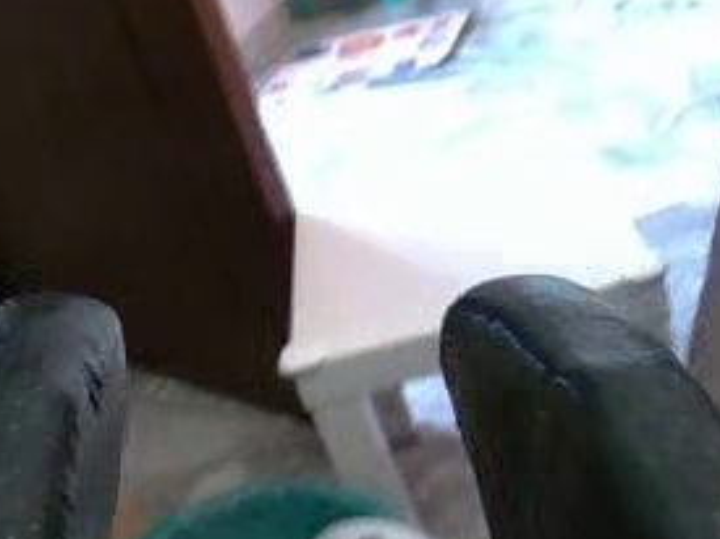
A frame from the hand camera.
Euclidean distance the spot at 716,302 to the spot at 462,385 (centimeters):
47.3
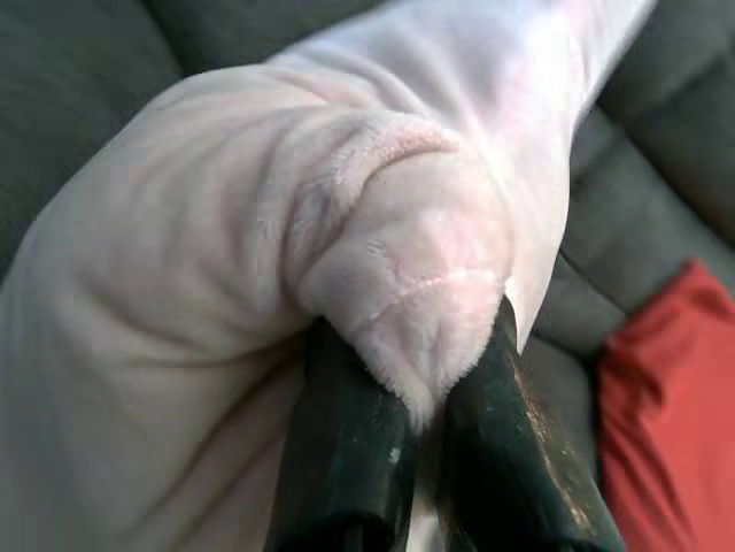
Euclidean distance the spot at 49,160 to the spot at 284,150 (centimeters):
27.0
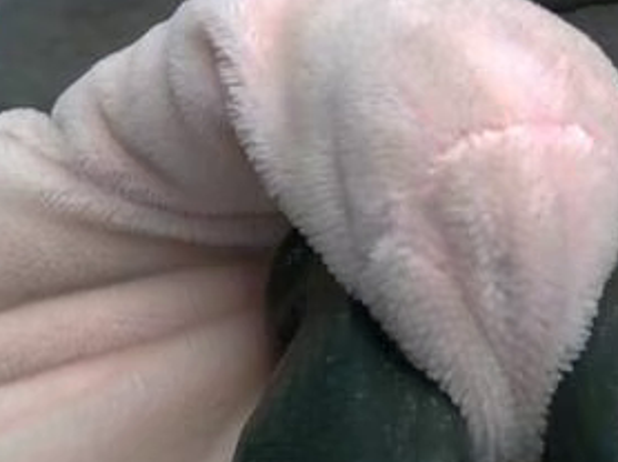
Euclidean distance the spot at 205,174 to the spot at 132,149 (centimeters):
1.1
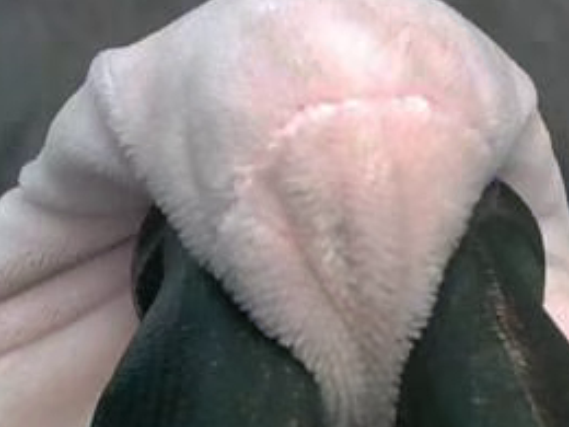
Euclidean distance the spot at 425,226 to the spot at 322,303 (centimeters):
0.9
